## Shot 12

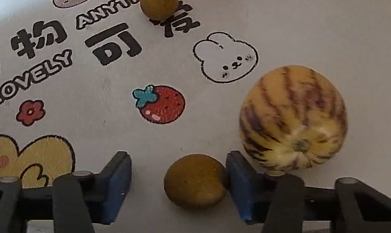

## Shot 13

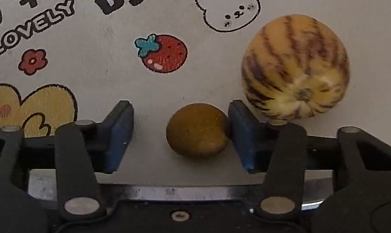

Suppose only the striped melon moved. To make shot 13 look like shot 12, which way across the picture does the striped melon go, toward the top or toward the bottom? toward the bottom
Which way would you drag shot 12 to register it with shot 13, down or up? up
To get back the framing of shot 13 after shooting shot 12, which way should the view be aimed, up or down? down
